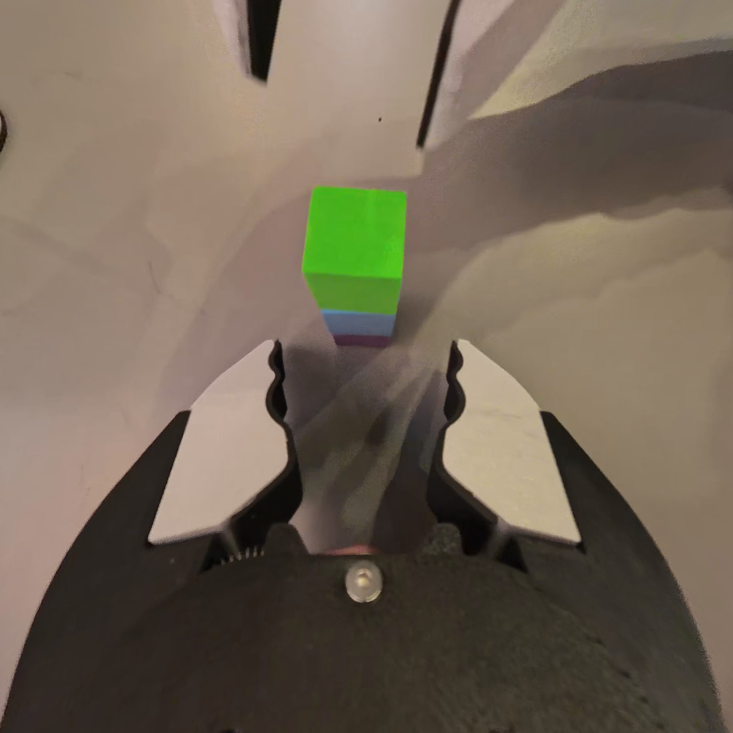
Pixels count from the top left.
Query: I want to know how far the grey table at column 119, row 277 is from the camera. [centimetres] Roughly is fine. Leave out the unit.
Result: 15
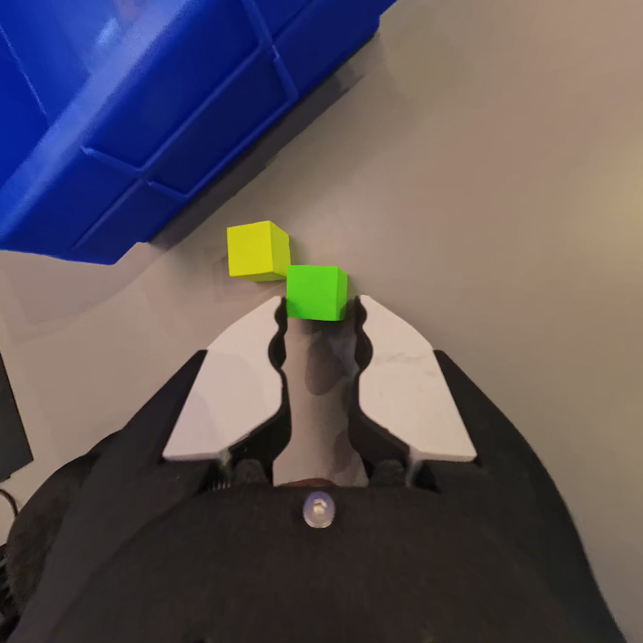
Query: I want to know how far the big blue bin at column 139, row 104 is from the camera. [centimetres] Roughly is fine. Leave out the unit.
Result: 10
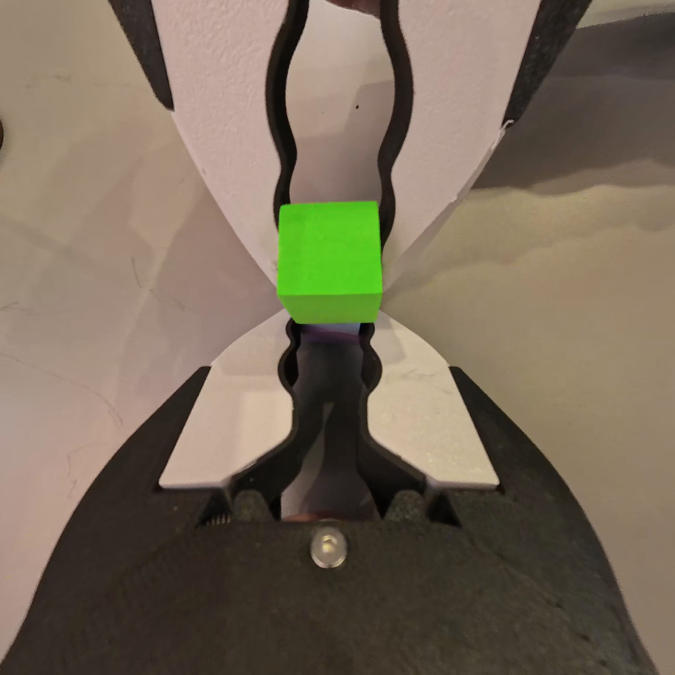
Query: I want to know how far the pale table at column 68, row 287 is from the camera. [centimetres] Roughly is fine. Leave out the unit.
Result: 15
